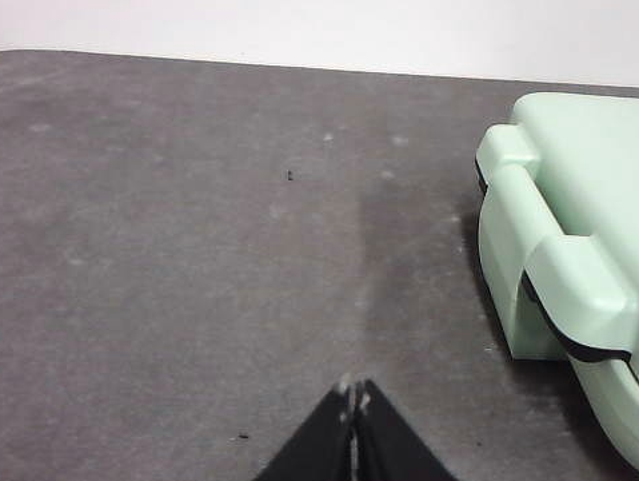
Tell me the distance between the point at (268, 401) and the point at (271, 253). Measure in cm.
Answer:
11.9 cm.
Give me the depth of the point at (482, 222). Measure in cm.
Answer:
34.4 cm.
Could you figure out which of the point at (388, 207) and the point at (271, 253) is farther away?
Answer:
The point at (388, 207).
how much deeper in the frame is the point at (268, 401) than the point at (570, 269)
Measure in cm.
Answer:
4.0 cm.
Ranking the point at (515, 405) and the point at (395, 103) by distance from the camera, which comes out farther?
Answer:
The point at (395, 103).
